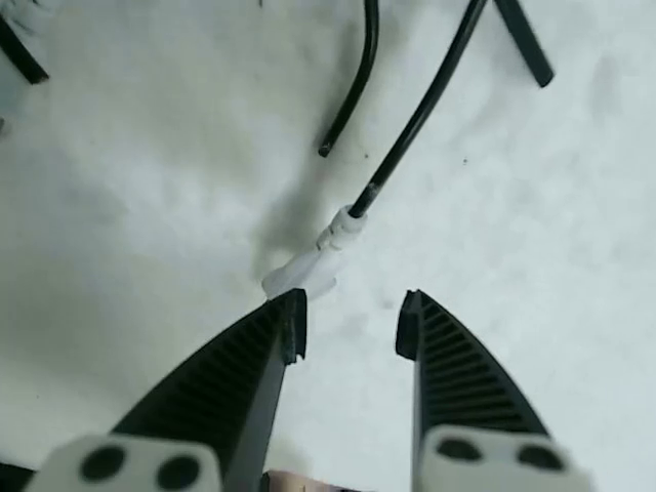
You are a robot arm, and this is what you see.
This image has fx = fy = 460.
Which one is more in the foreground, the surface at (607,251) or the surface at (311,427)?
the surface at (607,251)
Which one is more in the foreground, the surface at (375,280) or the surface at (643,32)?
the surface at (643,32)
Which one is more in the foreground, the small white plug at (304,271) or the surface at (50,444)?
the small white plug at (304,271)
Which one is more in the foreground, the surface at (359,160) or the surface at (163,272)?
the surface at (359,160)
Distance, the surface at (643,32) to the small white plug at (304,271)? Answer in millimeters.
112 millimeters
Between the surface at (50,444) and the surface at (163,272), how far is it? Answer in millimeters.
125 millimeters
distance the surface at (359,160) and the surface at (311,427)
Answer in millimeters.
127 millimeters
